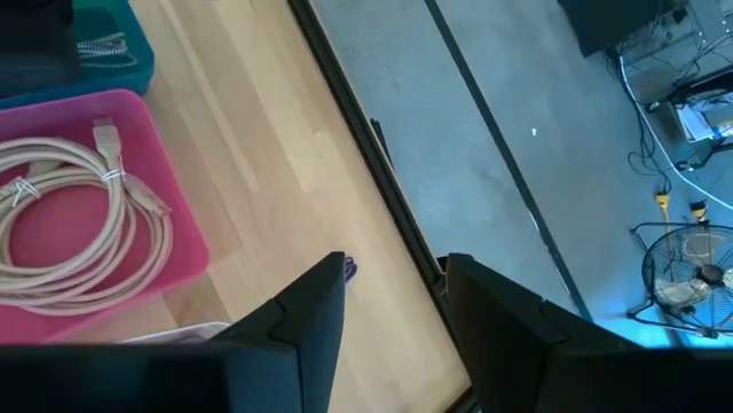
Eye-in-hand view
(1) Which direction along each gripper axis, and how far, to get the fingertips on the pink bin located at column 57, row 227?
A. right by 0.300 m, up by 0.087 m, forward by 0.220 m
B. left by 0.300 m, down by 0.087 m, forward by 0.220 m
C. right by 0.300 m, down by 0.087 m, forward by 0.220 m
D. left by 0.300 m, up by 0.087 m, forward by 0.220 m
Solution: B. left by 0.300 m, down by 0.087 m, forward by 0.220 m
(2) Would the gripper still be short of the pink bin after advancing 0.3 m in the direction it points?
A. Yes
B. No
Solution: B. No
